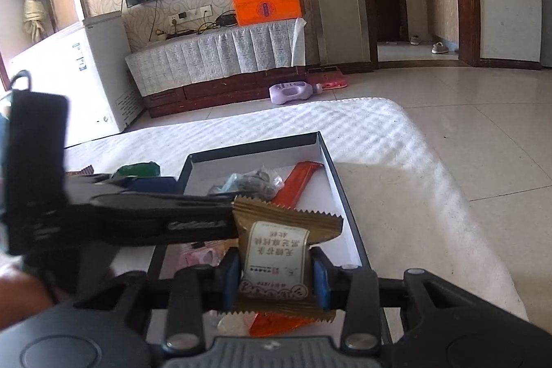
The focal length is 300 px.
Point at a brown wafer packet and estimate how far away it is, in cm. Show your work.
Pixel: (276, 237)
Opposite edges: (278, 312), (288, 208)
Size in pixels = sqrt((288 - 278)**2 + (312 - 208)**2) = 104 px
Physical size ~ 4.5 cm
Depth = focal length * physical size / size in pixels = 300 * 4.5 / 104 = 13.0 cm
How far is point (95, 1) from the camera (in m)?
1.886
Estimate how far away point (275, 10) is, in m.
1.616
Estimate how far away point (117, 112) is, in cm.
187.4
